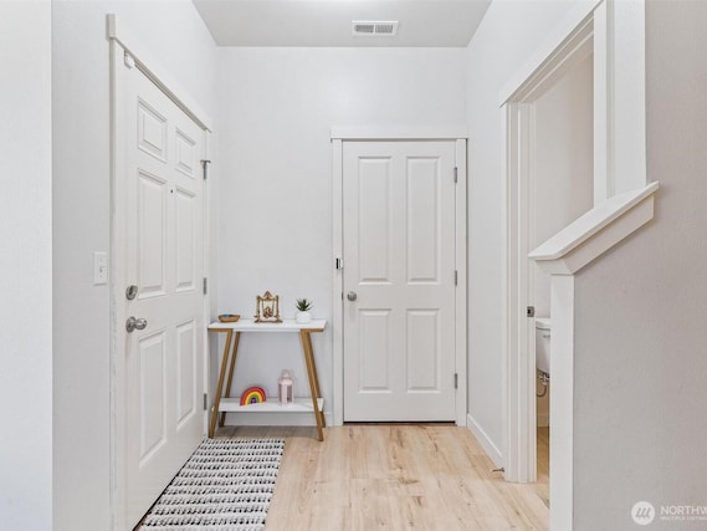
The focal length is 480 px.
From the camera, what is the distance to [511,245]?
91.5 inches

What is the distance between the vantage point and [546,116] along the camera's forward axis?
293cm

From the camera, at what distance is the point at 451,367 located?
3.11m

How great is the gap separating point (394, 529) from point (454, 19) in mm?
2656

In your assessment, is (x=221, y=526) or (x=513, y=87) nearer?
(x=221, y=526)

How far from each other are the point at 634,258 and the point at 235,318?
7.53 feet

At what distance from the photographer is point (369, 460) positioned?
2.54 m

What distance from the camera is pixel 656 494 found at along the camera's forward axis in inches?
45.1

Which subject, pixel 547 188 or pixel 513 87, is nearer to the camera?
pixel 513 87

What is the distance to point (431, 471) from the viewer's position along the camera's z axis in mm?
2395

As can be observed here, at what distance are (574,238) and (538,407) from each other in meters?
2.32

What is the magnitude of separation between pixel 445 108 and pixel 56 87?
92.6 inches

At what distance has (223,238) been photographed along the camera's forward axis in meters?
3.10

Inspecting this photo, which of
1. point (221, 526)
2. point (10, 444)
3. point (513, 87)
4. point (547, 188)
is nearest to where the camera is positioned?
point (10, 444)

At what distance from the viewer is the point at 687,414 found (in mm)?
1148

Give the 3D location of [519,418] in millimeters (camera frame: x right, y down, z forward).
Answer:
(802, 737, 2303)

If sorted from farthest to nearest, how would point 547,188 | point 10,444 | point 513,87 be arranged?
1. point 547,188
2. point 513,87
3. point 10,444

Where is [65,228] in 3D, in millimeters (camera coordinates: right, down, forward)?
(-831, -107, 1360)

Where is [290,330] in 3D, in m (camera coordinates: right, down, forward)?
(-0.38, 0.38, 2.81)

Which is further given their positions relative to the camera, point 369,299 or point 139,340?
point 369,299

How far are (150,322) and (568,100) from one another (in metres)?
2.70

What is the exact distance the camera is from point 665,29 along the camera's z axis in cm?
118

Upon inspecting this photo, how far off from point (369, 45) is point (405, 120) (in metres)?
0.53
